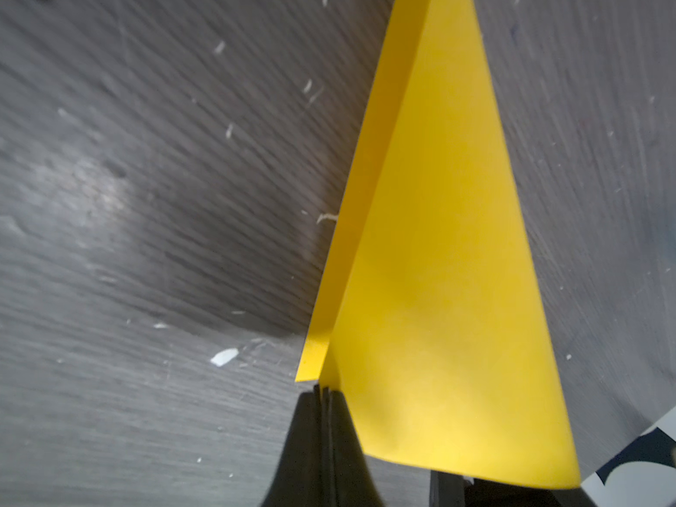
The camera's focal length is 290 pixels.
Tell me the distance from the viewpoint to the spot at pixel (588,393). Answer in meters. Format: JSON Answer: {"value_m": 0.273}
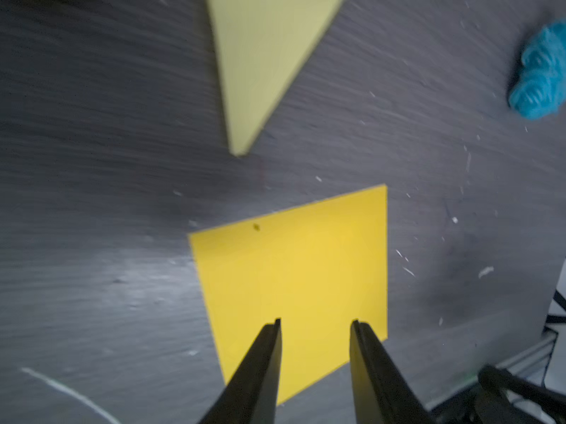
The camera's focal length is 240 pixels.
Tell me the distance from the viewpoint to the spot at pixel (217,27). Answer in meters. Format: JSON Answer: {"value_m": 0.116}
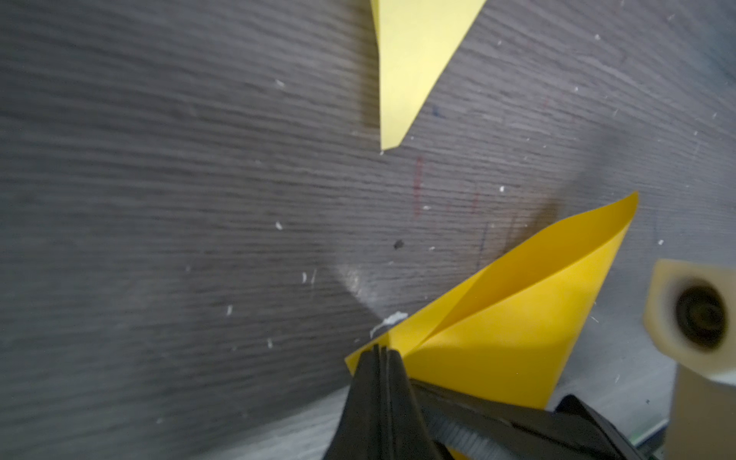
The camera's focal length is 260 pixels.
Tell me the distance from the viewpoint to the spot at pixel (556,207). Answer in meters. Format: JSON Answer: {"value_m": 0.120}
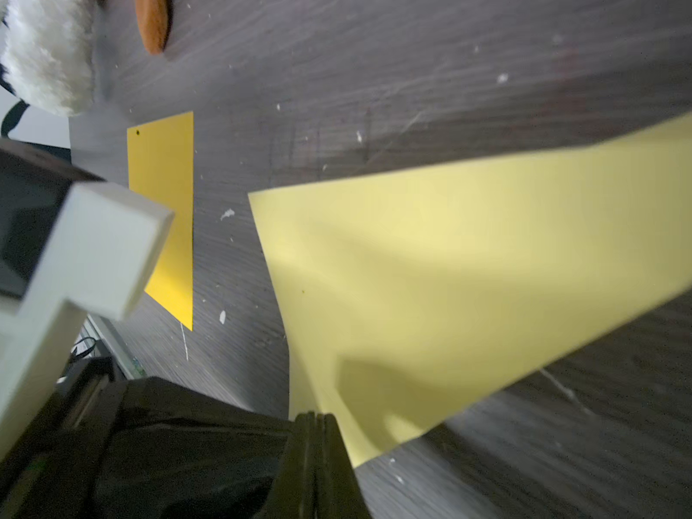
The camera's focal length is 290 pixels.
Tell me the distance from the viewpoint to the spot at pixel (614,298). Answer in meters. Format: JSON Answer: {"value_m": 0.068}
